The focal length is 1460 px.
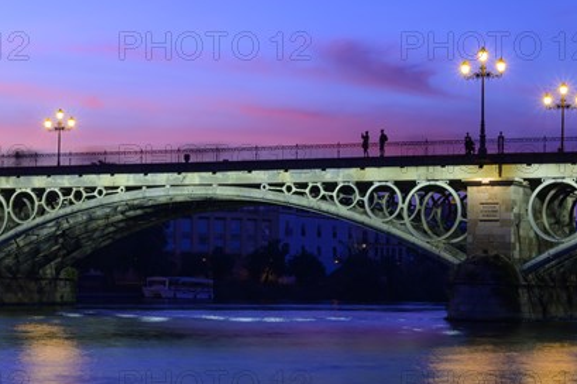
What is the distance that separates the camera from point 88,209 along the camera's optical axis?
3048 inches

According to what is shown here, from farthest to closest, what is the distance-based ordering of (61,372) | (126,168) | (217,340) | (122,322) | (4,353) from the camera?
1. (126,168)
2. (122,322)
3. (217,340)
4. (4,353)
5. (61,372)

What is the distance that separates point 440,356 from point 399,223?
28.4 meters

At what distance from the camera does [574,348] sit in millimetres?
43209

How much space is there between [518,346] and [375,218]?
24720 mm

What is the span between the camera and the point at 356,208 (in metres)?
69.4

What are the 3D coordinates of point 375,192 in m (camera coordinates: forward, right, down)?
(68.48, 4.08, 0.03)

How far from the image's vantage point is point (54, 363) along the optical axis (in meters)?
34.0

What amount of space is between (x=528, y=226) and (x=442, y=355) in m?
26.2

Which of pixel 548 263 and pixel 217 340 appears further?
pixel 548 263

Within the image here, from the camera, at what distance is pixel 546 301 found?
218 feet

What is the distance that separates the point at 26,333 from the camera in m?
49.4

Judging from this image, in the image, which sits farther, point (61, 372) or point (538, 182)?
point (538, 182)

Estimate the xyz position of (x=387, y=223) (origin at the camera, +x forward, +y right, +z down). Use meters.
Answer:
(67.42, 4.54, 1.46)

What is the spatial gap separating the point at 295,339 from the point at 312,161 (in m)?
22.3

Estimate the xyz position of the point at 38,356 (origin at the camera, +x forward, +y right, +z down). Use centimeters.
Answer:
(3667, -628, 413)

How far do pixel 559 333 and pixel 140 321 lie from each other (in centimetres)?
2051

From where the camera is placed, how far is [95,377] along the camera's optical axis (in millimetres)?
29877

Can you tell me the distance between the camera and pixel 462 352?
40.8 metres

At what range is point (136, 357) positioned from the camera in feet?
121

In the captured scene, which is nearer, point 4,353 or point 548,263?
point 4,353

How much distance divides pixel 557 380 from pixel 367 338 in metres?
20.1

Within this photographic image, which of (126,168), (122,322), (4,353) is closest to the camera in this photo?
(4,353)
